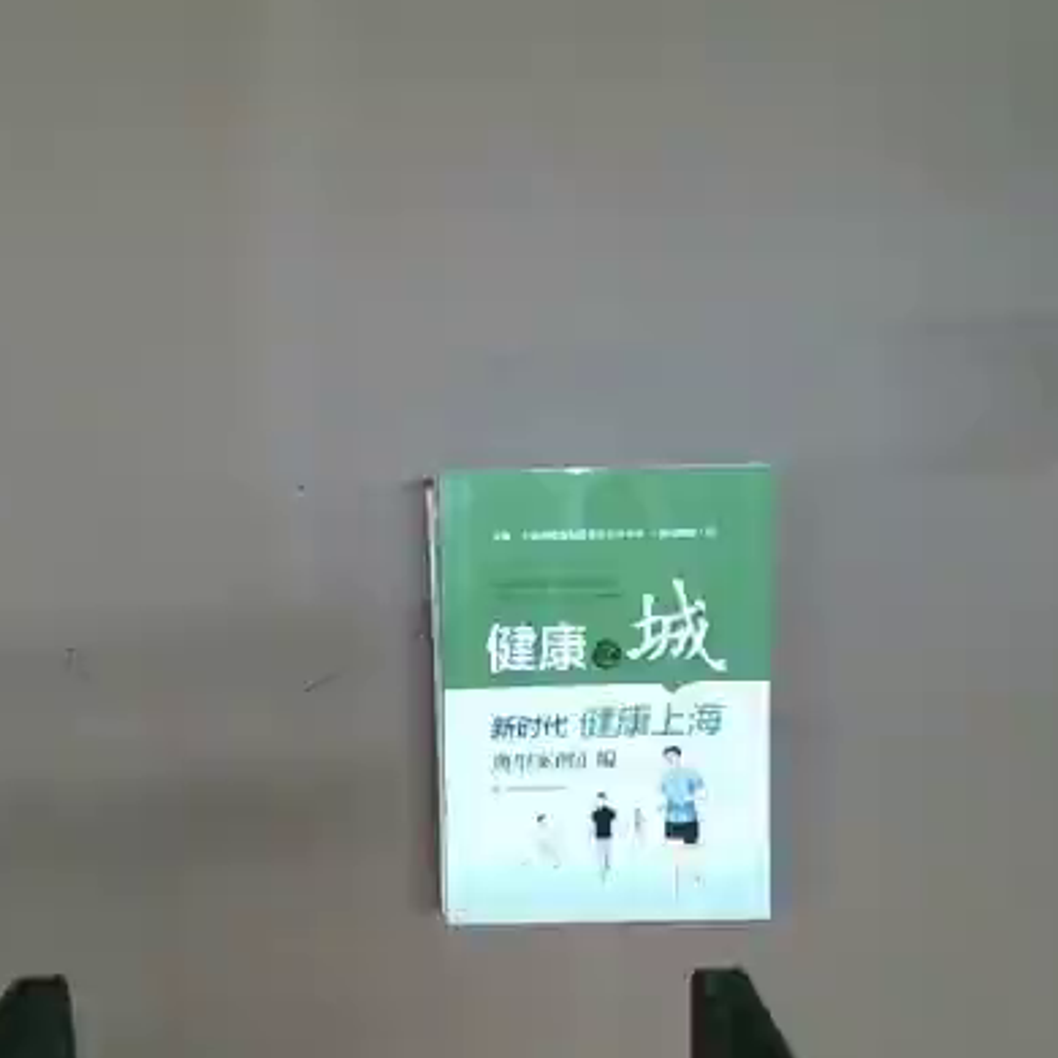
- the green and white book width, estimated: 17.6 centimetres
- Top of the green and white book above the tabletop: 4.3 centimetres
